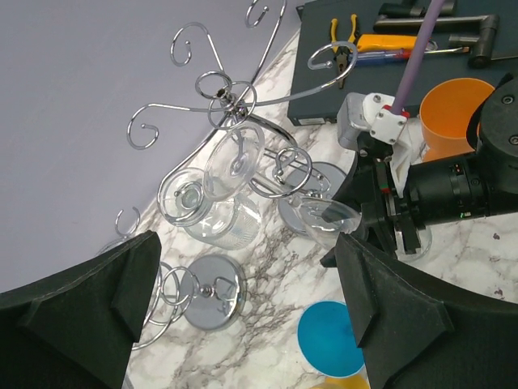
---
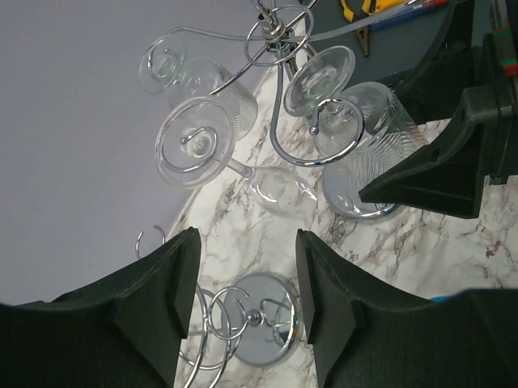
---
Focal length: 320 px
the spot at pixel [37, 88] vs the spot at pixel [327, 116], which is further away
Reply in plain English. Out of the spot at pixel [37, 88] and the spot at pixel [327, 116], the one further from the camera is the spot at pixel [37, 88].
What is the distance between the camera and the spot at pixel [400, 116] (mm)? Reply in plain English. Measured from the camera, the spot at pixel [400, 116] is 220 mm away.
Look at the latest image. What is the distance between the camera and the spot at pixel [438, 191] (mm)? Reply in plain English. The depth at the spot at pixel [438, 191] is 213 mm.
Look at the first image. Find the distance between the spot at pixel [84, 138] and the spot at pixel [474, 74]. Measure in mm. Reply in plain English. The vector from the spot at pixel [84, 138] to the spot at pixel [474, 74] has a length of 683 mm.
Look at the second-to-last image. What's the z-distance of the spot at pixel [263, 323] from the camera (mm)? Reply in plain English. The spot at pixel [263, 323] sits 568 mm from the camera.
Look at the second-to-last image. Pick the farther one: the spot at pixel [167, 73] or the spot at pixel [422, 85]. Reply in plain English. Of the spot at pixel [167, 73] and the spot at pixel [422, 85], the more distant from the viewpoint is the spot at pixel [167, 73].
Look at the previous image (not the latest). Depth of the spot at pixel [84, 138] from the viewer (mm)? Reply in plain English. The depth at the spot at pixel [84, 138] is 589 mm.
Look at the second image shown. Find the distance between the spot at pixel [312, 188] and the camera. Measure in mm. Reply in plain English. Measured from the camera, the spot at pixel [312, 188] is 543 mm away.
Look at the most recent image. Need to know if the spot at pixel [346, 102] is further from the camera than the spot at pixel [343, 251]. no
